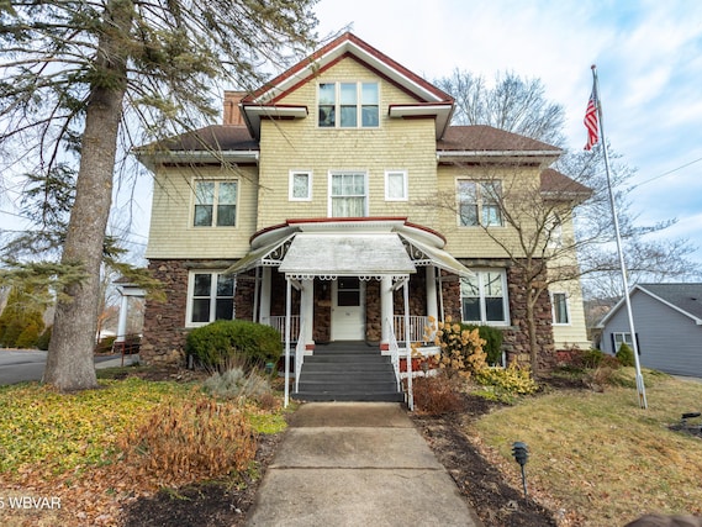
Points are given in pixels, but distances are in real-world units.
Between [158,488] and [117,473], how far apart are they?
547 mm

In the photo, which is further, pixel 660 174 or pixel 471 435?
pixel 660 174

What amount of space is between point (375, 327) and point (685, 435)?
709cm

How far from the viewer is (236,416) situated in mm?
4599

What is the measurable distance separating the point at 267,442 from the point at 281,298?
21.2ft

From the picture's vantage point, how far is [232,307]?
11.6 meters

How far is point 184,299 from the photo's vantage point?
1155 centimetres

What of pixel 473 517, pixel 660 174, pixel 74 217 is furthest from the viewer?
pixel 660 174

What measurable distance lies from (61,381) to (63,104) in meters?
6.00

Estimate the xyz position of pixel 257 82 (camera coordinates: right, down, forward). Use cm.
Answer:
(-213, -415, 767)

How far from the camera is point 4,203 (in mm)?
7318

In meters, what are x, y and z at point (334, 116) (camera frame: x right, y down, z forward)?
(-0.55, -5.14, 11.72)

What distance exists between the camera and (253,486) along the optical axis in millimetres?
3679

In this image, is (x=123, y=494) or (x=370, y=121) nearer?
(x=123, y=494)

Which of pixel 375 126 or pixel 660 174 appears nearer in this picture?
pixel 375 126

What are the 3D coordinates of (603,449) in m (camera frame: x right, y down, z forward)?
(3.85, 2.83, 5.04)

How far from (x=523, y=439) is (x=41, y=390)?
26.8ft

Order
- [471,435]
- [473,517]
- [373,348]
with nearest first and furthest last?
[473,517] → [471,435] → [373,348]

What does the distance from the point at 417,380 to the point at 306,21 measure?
8277 millimetres

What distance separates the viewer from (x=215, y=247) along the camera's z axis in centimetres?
1168

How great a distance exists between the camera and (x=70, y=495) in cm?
318

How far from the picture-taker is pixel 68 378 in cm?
622

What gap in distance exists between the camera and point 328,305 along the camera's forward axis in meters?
10.8
